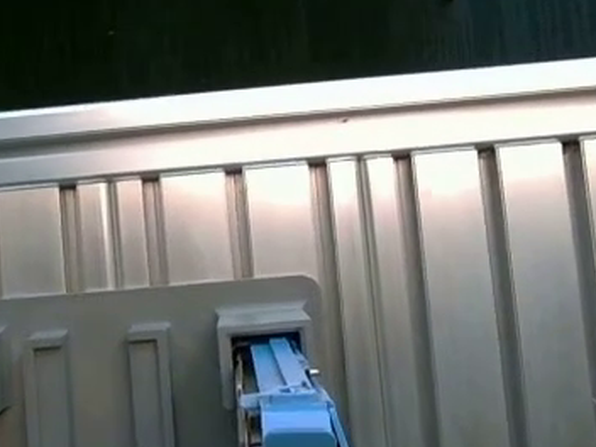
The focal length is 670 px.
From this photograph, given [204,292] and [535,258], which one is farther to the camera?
[535,258]

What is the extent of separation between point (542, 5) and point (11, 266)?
1033 millimetres

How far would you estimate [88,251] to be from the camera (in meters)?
0.304

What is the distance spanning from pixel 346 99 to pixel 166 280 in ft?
0.390

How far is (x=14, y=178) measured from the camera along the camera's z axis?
0.986 feet

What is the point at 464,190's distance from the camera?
1.060ft

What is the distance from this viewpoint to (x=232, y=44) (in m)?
1.063

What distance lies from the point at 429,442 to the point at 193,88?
832 millimetres

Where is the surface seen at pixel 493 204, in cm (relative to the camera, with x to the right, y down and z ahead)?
(9.0, -1.0, 32.6)

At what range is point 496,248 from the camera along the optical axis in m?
0.326

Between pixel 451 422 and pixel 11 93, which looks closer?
pixel 451 422

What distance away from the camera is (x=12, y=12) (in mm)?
1035

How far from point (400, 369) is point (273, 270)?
7.4 centimetres

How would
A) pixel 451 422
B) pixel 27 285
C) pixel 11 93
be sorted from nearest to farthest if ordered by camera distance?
pixel 27 285, pixel 451 422, pixel 11 93

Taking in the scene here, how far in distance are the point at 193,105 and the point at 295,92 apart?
4.8 centimetres

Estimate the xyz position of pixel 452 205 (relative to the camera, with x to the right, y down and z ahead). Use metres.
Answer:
(0.071, -0.009, 0.323)

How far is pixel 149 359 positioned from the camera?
295 mm

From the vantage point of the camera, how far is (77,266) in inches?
11.99

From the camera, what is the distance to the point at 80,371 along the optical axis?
0.972 ft

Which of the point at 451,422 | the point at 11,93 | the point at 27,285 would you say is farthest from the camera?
the point at 11,93

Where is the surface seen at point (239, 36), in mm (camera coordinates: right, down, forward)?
(-95, -303, 1064)

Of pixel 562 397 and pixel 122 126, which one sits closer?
pixel 122 126

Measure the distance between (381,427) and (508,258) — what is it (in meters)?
0.098
